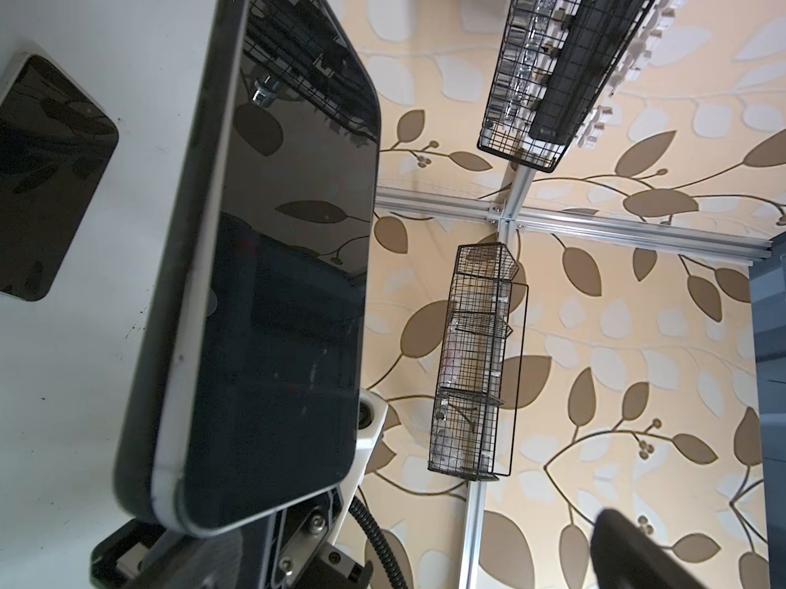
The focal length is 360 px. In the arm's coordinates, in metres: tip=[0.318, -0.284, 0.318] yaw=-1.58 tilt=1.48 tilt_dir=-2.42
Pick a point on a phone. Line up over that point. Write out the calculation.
Phone: pixel (239, 428)
Where the gripper would land: (274, 513)
Offset right in the image ≈ 0.019 m (as if seen from straight overhead; perspective puts the point's pixel left of the landing spot)
Offset up in the image ≈ 0.016 m
Image right, in the arm's axes = (cos(yaw), sin(yaw)) = (cos(-1.58), sin(-1.58)) = (-0.009, -1.000)
Image up, in the arm's axes = (-sin(yaw), cos(yaw)) = (1.000, -0.009)
Move = offset right × image right + offset up × image up = 0.019 × (-0.009, -1.000) + 0.016 × (1.000, -0.009) = (0.016, -0.019) m
New position = tip + move = (0.318, -0.284) + (0.016, -0.019) = (0.334, -0.303) m
Length of the move = √(0.016² + (-0.019)²) = 0.025 m
Already lined up (within 0.02 m)? 0.025 ≥ 0.02, so no
